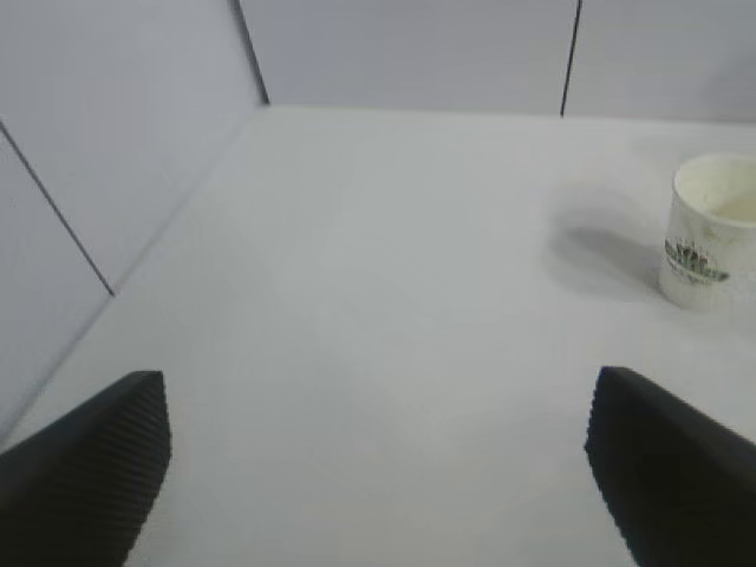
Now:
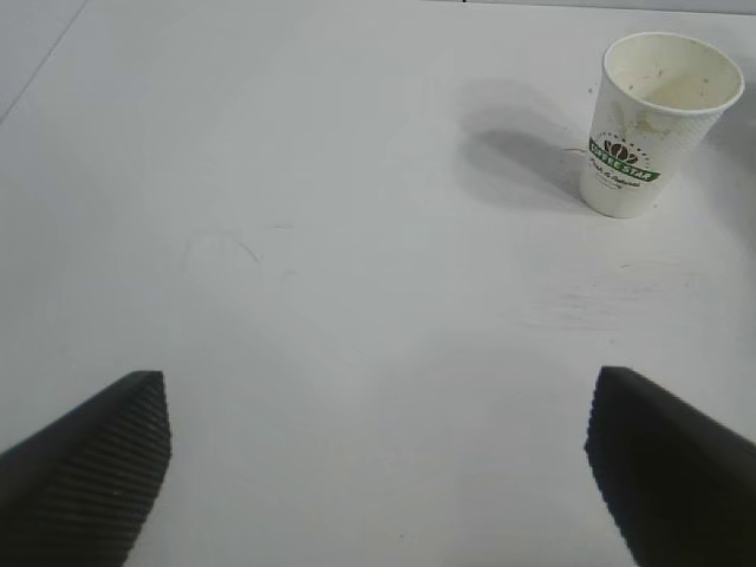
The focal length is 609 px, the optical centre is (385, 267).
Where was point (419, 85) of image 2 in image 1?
[518, 186]
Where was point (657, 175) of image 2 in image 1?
[726, 276]
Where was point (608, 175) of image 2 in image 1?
[682, 273]
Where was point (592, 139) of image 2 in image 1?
[667, 242]
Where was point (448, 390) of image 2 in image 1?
[526, 451]
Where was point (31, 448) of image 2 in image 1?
on the gripper
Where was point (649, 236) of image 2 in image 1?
[722, 330]
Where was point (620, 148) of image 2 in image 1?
[691, 251]
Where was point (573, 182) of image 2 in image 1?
[653, 277]
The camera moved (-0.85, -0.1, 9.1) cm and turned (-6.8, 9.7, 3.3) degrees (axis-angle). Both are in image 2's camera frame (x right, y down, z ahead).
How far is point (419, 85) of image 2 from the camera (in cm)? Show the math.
Match in image 1: (518, 186)
Lens distortion: small
With the camera's turn undone = (518, 186) rotated by (6.8, -9.7, -3.3) degrees = (408, 109)
Parallax in y = 109 - 85 = 24 px
Pixels from centre = 109 - 267 = -158 px
Depth = (focal length * move down - pixels from centre * move ahead) / parallax = (609 * (-0.1) - (-158) * 9.1) / 24 = (-60.9 - (-1437.8)) / 24 = 1376.9 / 24 = 57.4 cm
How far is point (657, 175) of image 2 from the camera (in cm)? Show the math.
Match in image 1: (726, 276)
Lens distortion: small
With the camera's turn undone = (726, 276) rotated by (6.8, -9.7, -3.3) degrees = (601, 190)
Parallax in x = 601 - 657 = -56 px
Pixels from centre = 601 - 385 = 216 px
Depth = (focal length * move right - pixels from centre * move ahead) / parallax = (609 * (-0.85) - 216 * 9.1) / (-56) = (-517.65 - 1965.6) / (-56) = -2483.25 / (-56) = 44.3 cm
